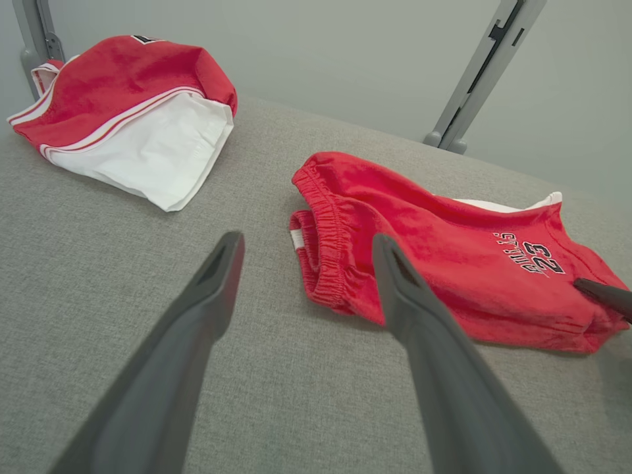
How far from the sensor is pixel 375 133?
1.461 ft

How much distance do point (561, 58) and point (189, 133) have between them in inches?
31.24

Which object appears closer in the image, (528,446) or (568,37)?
(528,446)

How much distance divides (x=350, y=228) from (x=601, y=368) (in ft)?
0.75

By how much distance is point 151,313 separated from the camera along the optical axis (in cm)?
20.0

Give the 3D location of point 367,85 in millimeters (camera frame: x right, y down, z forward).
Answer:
(121, -358, 746)

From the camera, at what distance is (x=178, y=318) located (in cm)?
7.1

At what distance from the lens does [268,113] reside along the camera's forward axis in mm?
409

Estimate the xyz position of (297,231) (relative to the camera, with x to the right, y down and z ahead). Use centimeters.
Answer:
(-1.5, -0.5, 26.7)

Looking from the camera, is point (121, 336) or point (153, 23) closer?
point (121, 336)

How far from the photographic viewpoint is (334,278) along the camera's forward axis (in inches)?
8.18

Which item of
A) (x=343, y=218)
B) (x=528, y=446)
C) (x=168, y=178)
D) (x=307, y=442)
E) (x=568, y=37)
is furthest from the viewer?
(x=568, y=37)

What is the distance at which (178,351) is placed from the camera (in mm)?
66

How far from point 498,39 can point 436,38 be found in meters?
0.13

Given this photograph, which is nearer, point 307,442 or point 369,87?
point 307,442

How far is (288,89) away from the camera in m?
0.77

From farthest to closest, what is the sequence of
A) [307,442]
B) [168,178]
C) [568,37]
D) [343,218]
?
[568,37] → [168,178] → [343,218] → [307,442]

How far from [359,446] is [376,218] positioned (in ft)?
0.46

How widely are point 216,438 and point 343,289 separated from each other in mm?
110

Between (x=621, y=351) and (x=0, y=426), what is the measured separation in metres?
0.43

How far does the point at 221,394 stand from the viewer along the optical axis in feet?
0.60

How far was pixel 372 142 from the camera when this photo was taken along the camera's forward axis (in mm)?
419

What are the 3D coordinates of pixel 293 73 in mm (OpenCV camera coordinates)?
(-53, -388, 741)
